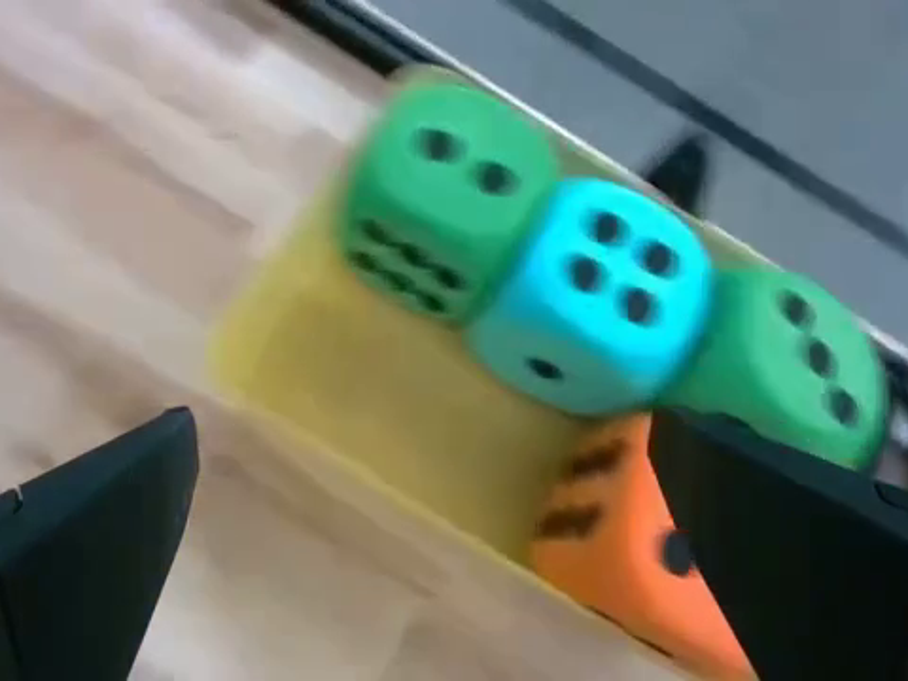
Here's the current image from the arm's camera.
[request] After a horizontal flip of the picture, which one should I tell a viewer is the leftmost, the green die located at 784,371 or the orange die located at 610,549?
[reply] the green die
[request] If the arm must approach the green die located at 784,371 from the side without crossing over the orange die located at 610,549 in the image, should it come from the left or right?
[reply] right
